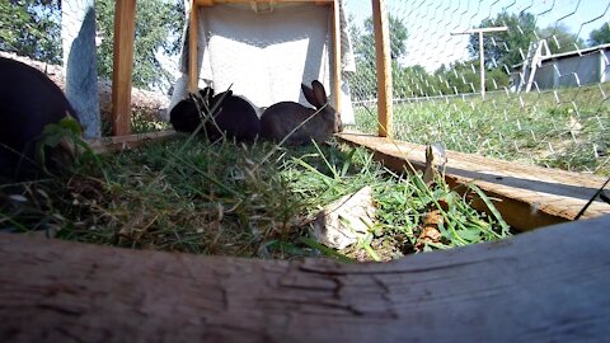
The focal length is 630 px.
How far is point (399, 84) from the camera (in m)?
2.642
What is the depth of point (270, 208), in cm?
124.4
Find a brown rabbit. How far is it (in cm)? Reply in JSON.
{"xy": [299, 118], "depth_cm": 260.4}
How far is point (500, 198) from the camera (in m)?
1.315
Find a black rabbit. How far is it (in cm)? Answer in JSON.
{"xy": [221, 117], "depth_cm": 229.6}
